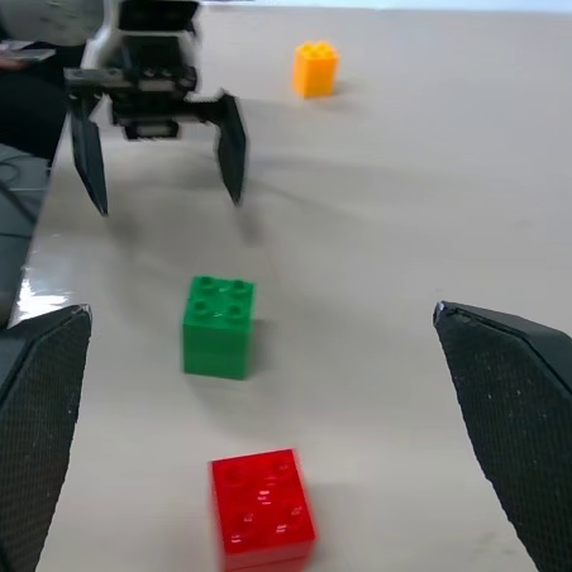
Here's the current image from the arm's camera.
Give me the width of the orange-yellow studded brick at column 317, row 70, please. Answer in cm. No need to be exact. 4 centimeters.
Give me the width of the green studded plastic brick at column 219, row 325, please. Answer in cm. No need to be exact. 3 centimeters.
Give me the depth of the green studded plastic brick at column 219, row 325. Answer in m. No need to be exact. 0.21 meters.
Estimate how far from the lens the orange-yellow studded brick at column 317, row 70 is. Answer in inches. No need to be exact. 18 inches.
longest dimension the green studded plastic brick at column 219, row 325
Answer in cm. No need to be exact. 5 centimeters.
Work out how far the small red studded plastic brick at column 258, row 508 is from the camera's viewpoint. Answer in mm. 158 millimeters.
